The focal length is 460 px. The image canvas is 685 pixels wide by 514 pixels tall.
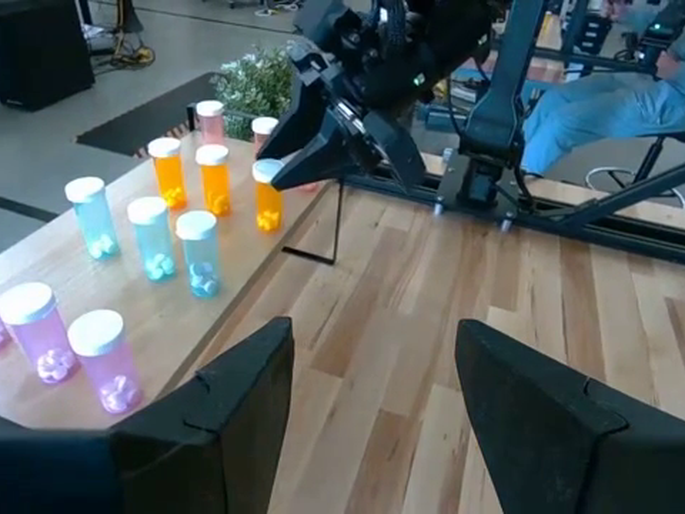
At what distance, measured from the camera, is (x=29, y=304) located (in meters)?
0.247

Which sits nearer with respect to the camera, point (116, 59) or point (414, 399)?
point (414, 399)

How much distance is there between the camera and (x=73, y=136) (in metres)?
2.693

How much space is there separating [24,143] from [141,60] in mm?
1567

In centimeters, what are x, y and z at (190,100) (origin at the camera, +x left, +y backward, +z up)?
(106.6, -323.3, 109.4)

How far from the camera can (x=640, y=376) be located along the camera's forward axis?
509 mm

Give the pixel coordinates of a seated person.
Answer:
(681,72)

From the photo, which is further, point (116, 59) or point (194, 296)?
point (116, 59)

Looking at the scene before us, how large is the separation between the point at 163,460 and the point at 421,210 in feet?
2.397

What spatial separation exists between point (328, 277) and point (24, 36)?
3.131 meters

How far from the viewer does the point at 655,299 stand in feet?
2.020

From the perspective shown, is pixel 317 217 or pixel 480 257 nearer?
pixel 480 257

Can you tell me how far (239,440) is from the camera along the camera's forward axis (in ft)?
0.206

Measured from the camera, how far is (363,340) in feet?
1.716

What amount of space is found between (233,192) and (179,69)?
376.3 cm

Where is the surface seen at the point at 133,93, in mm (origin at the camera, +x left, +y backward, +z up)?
(1485, -3265, 1159)

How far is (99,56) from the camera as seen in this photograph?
372.6 cm

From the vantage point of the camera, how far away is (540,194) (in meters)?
0.789
